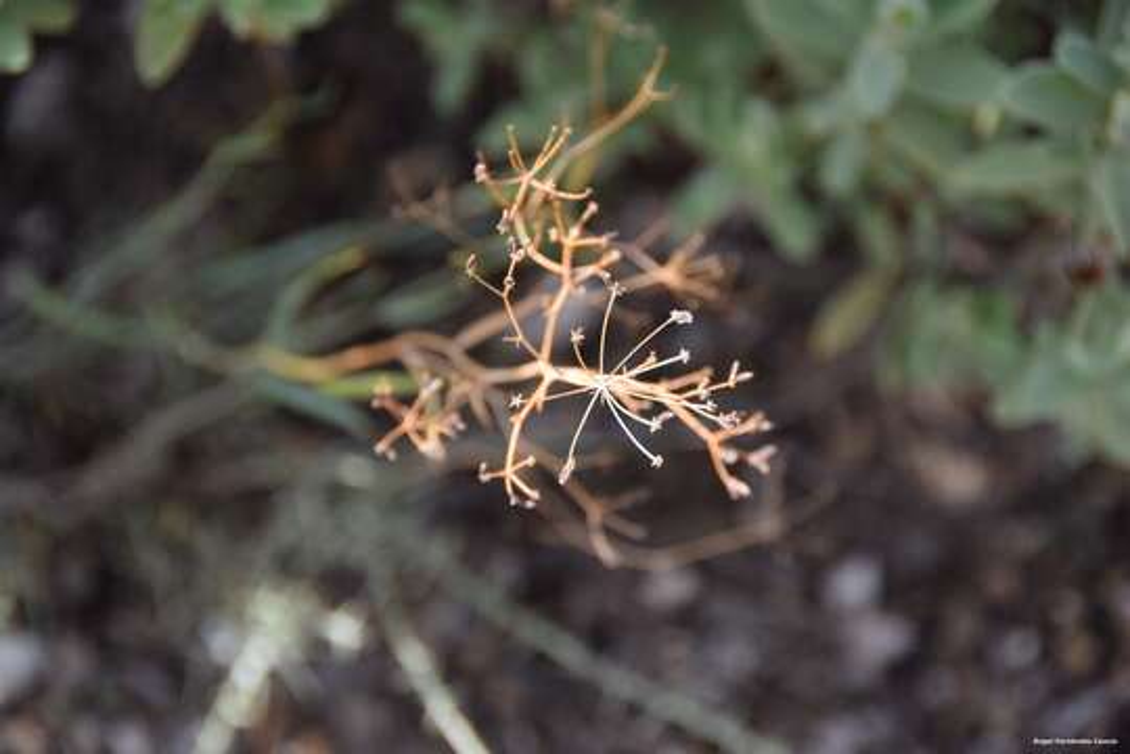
(1) Give me the depth of the small stone seen at (951,474).
Solution: ~19.7 inches
